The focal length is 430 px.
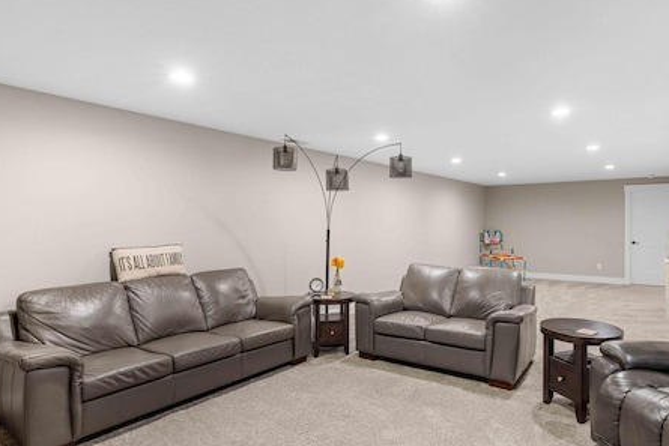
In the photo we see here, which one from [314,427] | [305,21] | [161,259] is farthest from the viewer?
[161,259]

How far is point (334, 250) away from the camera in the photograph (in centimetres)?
605

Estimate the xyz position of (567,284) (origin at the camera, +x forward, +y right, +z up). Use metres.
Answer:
(8.41, 4.94, -1.31)

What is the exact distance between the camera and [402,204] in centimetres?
731

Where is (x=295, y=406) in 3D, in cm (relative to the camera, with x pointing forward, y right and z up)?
(311, -26, -133)

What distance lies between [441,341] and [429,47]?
2.33 meters

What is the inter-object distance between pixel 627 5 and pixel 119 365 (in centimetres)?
352

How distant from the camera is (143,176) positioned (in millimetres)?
4185

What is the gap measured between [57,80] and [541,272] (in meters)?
9.36

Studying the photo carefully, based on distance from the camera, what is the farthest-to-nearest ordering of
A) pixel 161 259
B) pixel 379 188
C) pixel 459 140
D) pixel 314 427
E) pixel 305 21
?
1. pixel 379 188
2. pixel 459 140
3. pixel 161 259
4. pixel 314 427
5. pixel 305 21

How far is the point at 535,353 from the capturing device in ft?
13.2

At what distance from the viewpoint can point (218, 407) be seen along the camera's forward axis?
3159mm

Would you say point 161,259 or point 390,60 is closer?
point 390,60

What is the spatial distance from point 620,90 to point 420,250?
5053mm

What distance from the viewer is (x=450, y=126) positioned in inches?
174

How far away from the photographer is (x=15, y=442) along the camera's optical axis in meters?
2.86

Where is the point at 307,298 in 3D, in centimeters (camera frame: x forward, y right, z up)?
(429, -24, -75)

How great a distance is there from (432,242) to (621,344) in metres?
5.99

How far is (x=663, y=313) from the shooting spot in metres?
5.53

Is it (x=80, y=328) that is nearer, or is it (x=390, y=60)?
(x=390, y=60)

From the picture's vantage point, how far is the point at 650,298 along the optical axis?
6.68m

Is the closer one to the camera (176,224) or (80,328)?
(80,328)

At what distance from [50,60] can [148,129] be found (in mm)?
1266
